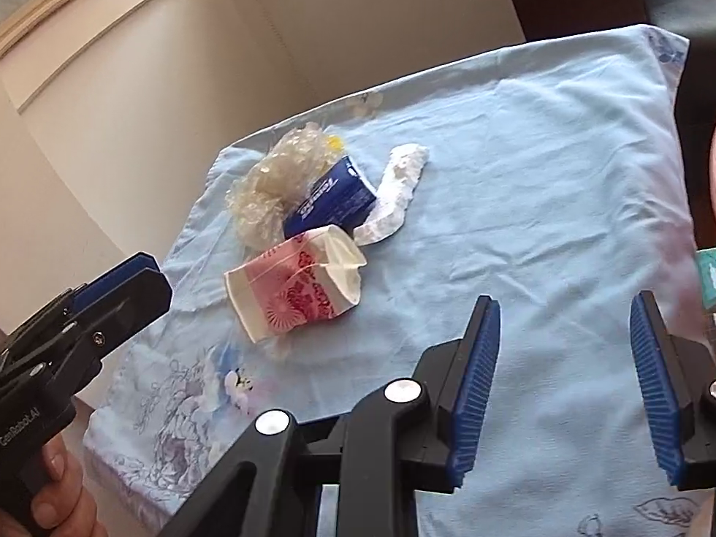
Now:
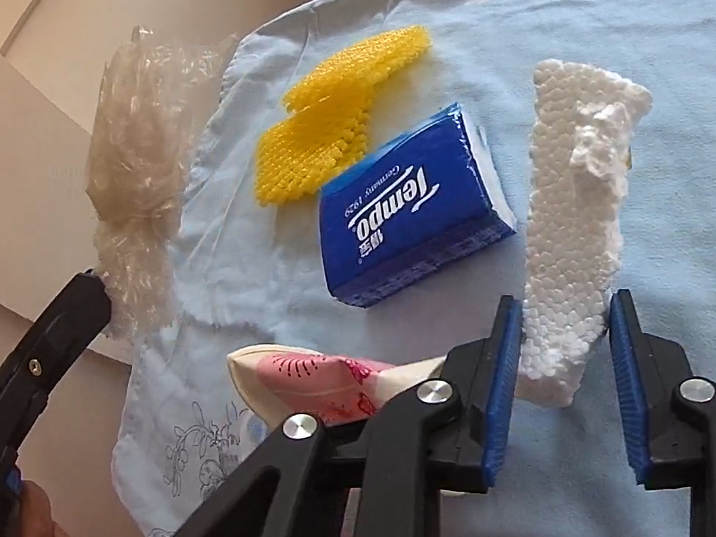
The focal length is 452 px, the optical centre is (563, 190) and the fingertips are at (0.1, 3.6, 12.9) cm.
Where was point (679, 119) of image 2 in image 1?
[454, 162]
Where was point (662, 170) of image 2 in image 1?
[441, 185]
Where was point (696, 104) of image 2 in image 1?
[463, 154]
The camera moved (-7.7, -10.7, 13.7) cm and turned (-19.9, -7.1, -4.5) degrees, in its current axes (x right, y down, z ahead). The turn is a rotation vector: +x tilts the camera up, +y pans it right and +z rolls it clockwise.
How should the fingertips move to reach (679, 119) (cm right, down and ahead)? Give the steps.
Match in image 1: (454, 162)
Lens distortion: small
Without the rotation = (454, 162) rotated by (19.9, 7.1, 4.5) degrees = (514, -11)
Shift in x = 514 - 679 = -165 px
Pixels from centre = 514 - 563 = -49 px
Depth = (focal length × move right - pixels from centre × move ahead) / shift = (452 × (-7.7) - (-49) × 13.7) / (-165) = (-3480.4 - (-671.3)) / (-165) = -2809.1 / (-165) = 17.0 cm
Right of the camera ≈ 4.5 cm
Down from the camera ≈ -2.8 cm
From the fingertips = (right, down, depth) - fingertips = (4.5, -2.8, 17.0) - (0.1, 3.6, 12.9) = (4.4, -6.4, 4.1) cm
Would the fingertips close on that exact spot? no
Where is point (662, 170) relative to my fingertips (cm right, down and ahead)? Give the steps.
Match in image 1: (441, 185)
Lens distortion: small
Without the rotation = (441, 185) rotated by (19.9, 7.1, 4.5) degrees = (501, 15)
Shift in x = 501 - 662 = -161 px
Pixels from centre = 501 - 563 = -62 px
Depth = (focal length × move right - pixels from centre × move ahead) / shift = (452 × (-7.7) - (-62) × 13.7) / (-161) = (-3480.4 - (-849.4)) / (-161) = -2631 / (-161) = 16.3 cm
Right of the camera = (x - centre x) × depth / focal length = (662 - 563) × 16.3 / 452 = 3.6 cm
Down from the camera = (y - centre y) × depth / focal length = (170 - 190) × 16.3 / 452 = -0.7 cm
From the fingertips = (right, down, depth) - fingertips = (3.6, -0.7, 16.3) - (0.1, 3.6, 12.9) = (3.5, -4.3, 3.4) cm
Would the fingertips close on that exact spot? no
